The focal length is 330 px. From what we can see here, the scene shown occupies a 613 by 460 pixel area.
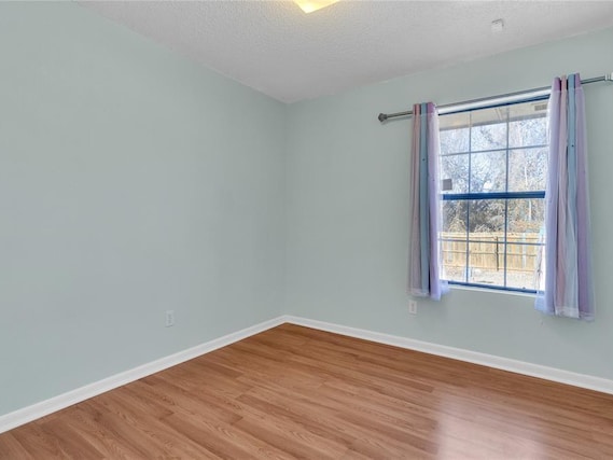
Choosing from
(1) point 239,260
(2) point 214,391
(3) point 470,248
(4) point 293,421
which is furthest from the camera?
(1) point 239,260

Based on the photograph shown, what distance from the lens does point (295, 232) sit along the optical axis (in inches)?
154

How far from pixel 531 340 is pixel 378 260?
55.6 inches

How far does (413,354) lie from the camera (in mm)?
2965

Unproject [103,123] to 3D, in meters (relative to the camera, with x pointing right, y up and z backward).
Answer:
(-1.40, 0.74, -2.38)

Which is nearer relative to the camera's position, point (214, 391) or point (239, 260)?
point (214, 391)

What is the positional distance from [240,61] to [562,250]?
9.67 feet

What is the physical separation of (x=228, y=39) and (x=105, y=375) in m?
2.61

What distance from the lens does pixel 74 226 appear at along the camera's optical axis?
2.25 m

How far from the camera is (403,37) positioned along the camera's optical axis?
8.10 ft

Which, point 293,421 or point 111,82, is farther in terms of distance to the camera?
point 111,82

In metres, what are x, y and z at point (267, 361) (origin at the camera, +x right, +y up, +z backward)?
(-0.33, -1.12, -2.87)

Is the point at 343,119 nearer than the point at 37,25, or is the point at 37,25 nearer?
the point at 37,25

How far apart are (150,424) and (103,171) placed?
1663 mm

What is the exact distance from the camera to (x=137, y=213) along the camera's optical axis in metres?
2.58

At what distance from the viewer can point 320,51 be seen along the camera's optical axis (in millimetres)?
2720

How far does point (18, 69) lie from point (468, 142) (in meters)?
3.21

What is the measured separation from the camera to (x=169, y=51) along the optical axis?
109 inches

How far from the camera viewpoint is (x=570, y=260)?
7.46 ft

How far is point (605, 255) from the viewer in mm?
2274

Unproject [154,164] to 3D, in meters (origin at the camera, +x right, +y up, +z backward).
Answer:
(-1.19, 0.52, -2.68)

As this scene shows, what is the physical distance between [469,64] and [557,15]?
706 mm

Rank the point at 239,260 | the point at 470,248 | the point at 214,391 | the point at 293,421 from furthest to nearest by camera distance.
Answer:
the point at 239,260, the point at 470,248, the point at 214,391, the point at 293,421
